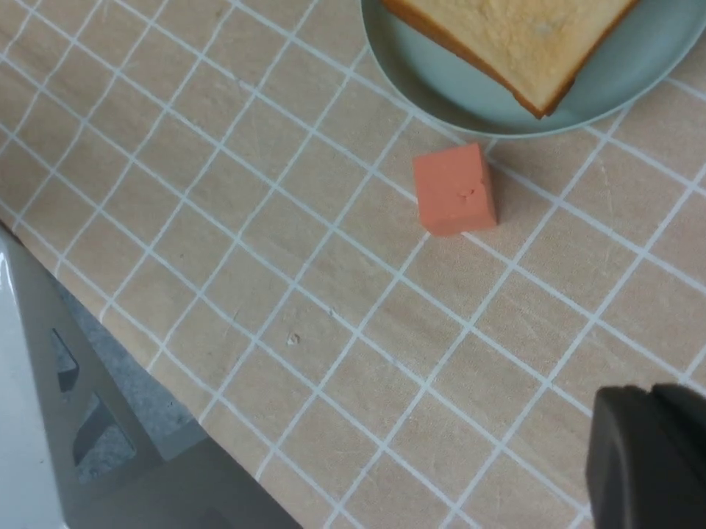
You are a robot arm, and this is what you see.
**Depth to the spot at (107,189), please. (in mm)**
441 millimeters.

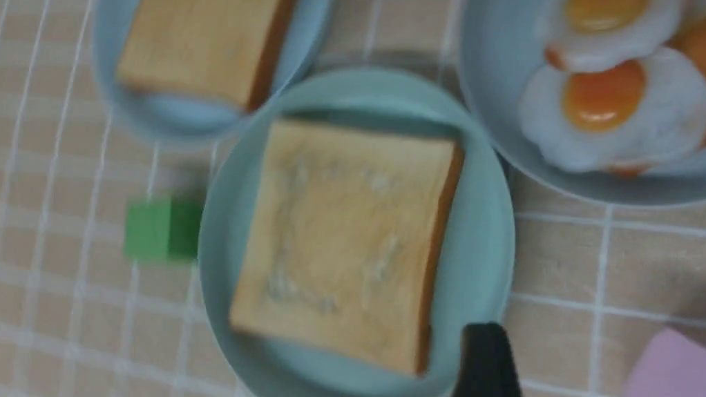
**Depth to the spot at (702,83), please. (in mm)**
272 millimeters.

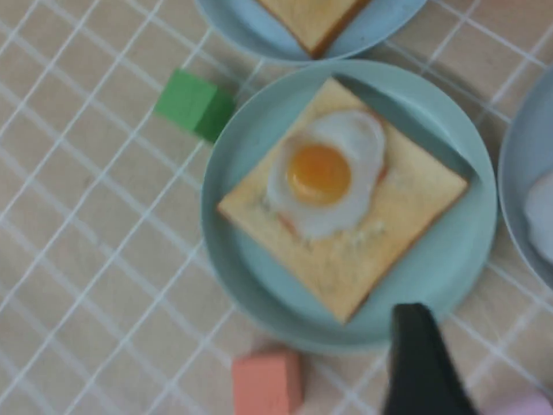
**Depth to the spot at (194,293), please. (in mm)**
365 millimeters.

